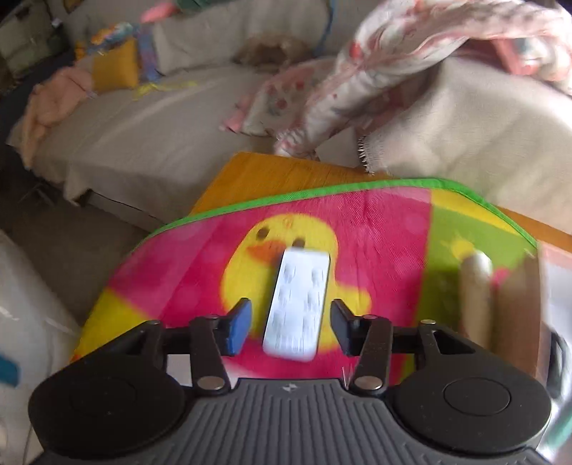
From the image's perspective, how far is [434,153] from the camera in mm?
224

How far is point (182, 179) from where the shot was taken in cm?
47.0

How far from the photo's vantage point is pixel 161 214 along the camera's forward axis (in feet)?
2.05

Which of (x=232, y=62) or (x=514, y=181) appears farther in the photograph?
(x=232, y=62)

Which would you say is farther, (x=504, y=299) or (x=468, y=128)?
(x=468, y=128)

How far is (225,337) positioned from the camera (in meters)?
0.09

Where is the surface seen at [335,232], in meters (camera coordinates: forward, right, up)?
(0.232, 0.040, 0.008)

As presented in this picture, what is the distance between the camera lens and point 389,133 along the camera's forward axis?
0.731 feet

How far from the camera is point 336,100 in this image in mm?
274

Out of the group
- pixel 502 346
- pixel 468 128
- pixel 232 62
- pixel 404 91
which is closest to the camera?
pixel 502 346

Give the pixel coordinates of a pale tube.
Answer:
[475,297]

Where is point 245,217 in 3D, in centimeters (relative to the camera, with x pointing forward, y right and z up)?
(25.3, -4.2, 2.3)

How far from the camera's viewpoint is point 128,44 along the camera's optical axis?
0.79 m

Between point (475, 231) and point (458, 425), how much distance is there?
0.23 meters

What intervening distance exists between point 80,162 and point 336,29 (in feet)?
2.97

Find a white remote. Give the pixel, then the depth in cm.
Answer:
(298,304), 19.2 cm

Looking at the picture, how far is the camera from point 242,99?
0.55 metres

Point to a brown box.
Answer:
(518, 307)

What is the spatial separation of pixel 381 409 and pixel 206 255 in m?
0.21

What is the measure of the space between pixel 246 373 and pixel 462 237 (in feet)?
0.71
